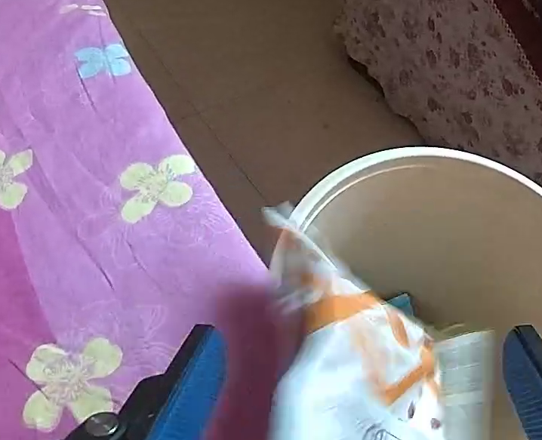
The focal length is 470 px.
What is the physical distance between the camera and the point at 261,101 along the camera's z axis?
0.874 m

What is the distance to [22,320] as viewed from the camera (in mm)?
161

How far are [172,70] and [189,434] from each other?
912mm

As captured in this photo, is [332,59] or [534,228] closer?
[534,228]

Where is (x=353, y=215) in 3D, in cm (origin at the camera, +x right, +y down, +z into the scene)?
(6.3, -0.3, 35.3)

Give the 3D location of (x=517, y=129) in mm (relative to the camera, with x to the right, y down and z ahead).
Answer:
(343, -129, 577)

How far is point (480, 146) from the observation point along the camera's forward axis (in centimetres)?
67.8

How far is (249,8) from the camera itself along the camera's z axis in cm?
106.2

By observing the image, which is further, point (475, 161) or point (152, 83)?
point (152, 83)

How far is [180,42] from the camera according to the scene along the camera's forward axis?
0.964m

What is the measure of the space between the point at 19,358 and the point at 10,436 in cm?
3.0

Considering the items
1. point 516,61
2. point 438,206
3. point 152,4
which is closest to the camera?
point 438,206

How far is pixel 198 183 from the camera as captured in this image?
0.673ft

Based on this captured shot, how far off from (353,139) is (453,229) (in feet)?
1.560

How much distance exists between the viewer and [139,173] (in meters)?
0.204

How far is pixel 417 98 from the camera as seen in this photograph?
0.785m

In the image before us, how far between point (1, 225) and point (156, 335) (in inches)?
3.55

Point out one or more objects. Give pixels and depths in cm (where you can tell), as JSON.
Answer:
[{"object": "white medicine box", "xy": [463, 391]}, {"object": "sofa", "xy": [478, 23], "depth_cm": 56.3}, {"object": "cream round bin", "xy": [512, 176], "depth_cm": 32.9}]
